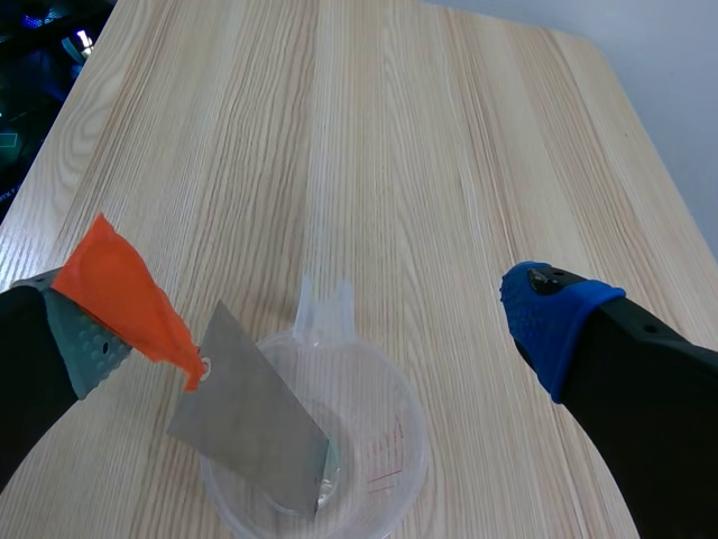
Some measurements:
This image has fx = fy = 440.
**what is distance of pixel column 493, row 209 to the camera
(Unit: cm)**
39.4 cm

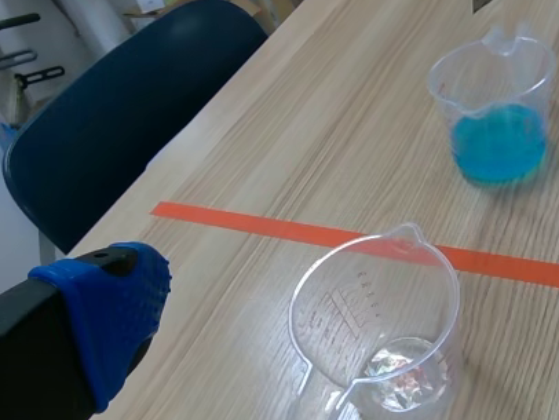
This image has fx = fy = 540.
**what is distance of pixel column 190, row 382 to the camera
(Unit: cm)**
40.2 cm

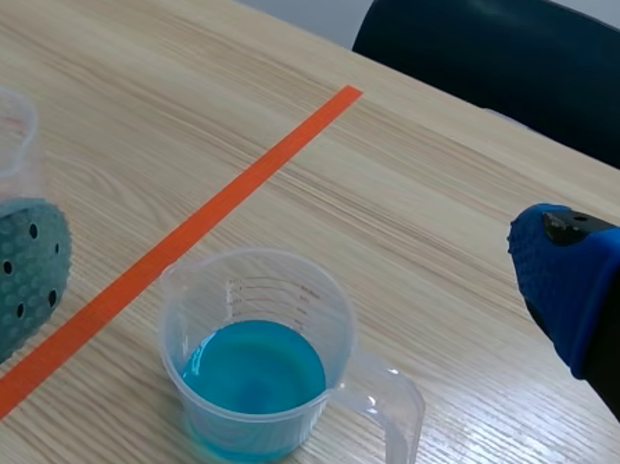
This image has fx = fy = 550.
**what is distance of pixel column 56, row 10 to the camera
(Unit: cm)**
58.0 cm

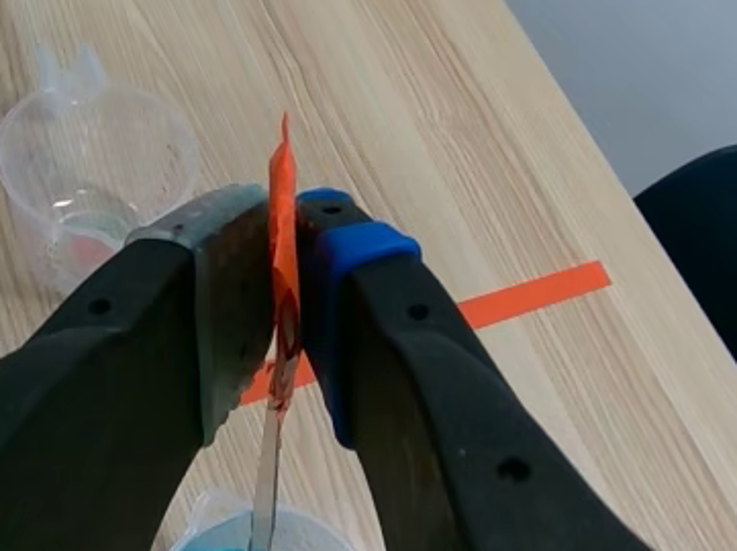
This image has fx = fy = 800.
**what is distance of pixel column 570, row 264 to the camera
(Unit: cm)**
56.0 cm

